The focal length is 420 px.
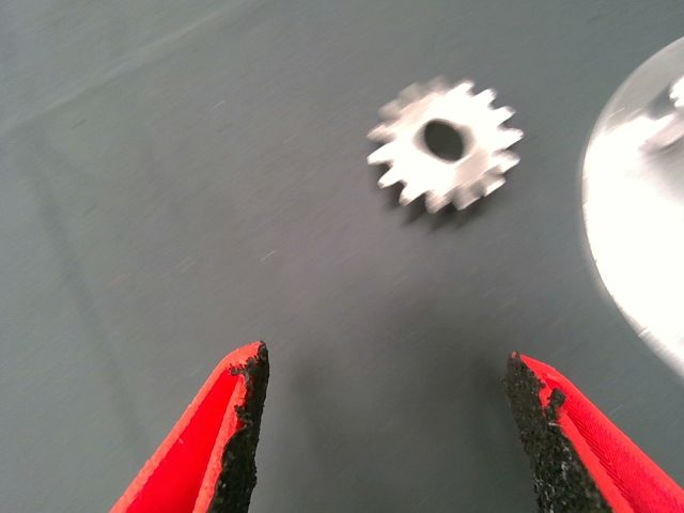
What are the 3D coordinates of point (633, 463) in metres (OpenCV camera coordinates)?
(0.045, 0.032, 0.066)

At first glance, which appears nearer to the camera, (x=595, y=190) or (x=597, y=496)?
(x=597, y=496)

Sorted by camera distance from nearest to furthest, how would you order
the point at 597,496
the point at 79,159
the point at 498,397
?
the point at 597,496 → the point at 498,397 → the point at 79,159

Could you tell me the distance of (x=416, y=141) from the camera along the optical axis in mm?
121

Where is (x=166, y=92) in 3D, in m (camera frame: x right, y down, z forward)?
(-0.070, -0.065, 0.158)

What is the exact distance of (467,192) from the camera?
0.379ft

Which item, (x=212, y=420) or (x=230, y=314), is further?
(x=230, y=314)

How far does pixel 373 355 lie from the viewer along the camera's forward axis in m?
0.13

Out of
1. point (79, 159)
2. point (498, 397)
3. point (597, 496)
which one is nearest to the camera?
point (597, 496)

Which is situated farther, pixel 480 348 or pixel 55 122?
pixel 55 122

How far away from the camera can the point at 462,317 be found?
0.13m

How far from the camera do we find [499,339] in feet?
0.43

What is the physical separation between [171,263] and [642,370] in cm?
15.6

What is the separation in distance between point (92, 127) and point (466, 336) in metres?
0.16

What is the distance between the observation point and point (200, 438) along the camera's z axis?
6.9 cm

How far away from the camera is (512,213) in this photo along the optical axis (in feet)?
0.45

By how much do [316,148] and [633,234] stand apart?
0.11 metres

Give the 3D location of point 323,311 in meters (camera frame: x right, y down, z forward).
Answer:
(-0.009, 0.017, 0.137)

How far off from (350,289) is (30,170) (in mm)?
131

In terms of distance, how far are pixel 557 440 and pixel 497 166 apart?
0.07 m

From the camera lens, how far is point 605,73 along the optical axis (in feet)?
0.47

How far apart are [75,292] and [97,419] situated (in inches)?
1.74

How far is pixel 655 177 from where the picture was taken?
130mm
